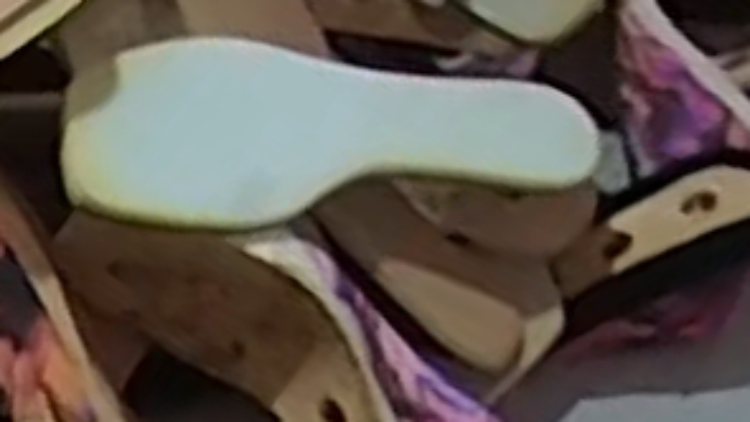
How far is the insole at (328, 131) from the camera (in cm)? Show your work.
Edge pixels: (60, 135), (601, 135)
Real size ≈ 22.5 cm
Size in the image = 601 − 60 = 541 px
Focal length ≈ 1690 px
Distance = focal length × real size ÷ size in the image = 1690 × 22.5 ÷ 541 = 70.3 cm
